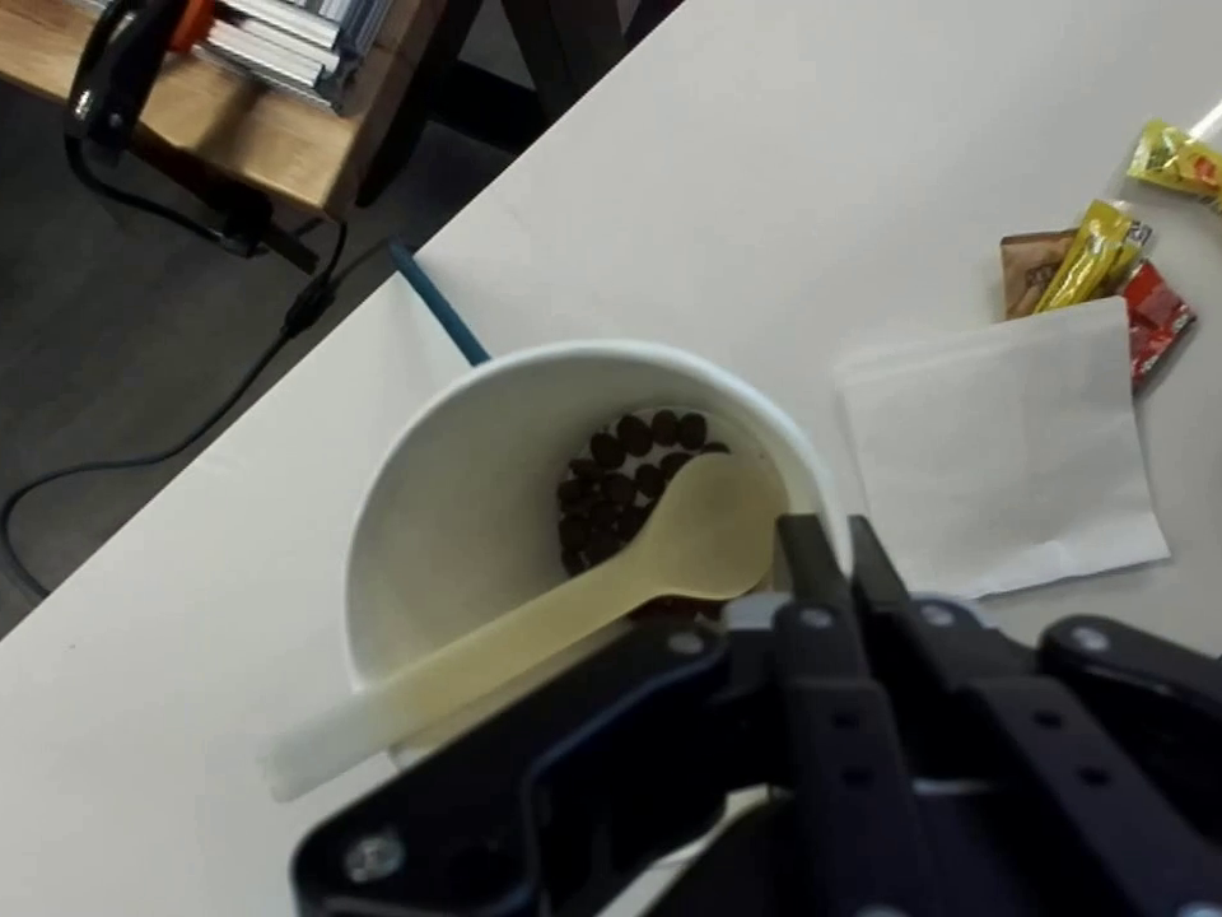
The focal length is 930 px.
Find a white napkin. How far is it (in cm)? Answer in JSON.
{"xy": [1004, 466], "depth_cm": 41.8}
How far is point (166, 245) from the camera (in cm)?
135.1
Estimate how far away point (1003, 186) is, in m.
0.427
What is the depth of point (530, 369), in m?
0.179
